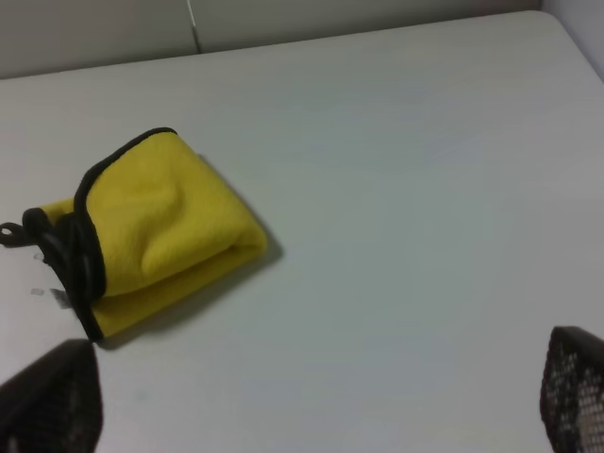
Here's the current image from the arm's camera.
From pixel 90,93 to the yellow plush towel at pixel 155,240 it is 28.1 centimeters.
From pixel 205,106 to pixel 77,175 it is 14.2 centimeters.
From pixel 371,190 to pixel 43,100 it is 36.9 centimeters.
